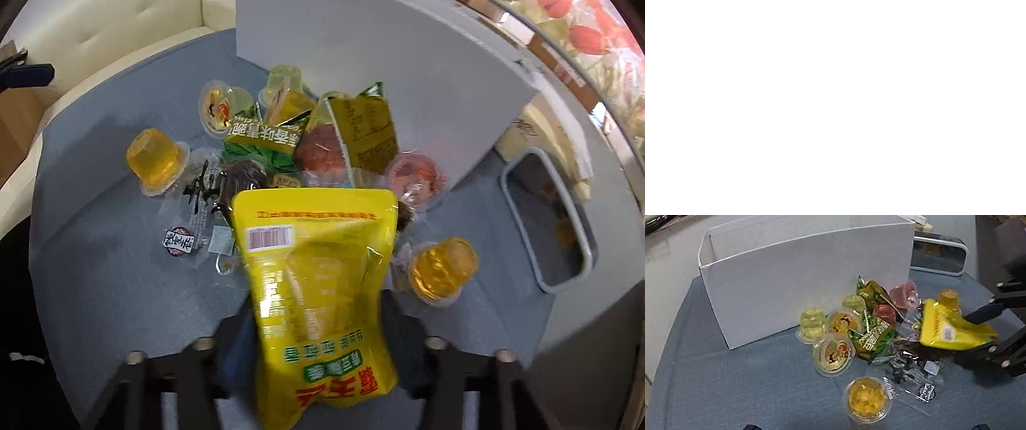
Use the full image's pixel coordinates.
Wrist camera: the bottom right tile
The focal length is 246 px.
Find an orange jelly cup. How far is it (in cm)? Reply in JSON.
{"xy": [867, 400], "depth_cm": 21.6}
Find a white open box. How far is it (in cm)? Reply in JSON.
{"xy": [801, 259], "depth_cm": 25.9}
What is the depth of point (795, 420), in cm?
22.3
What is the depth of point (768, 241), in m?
0.39
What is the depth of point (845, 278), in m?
0.31
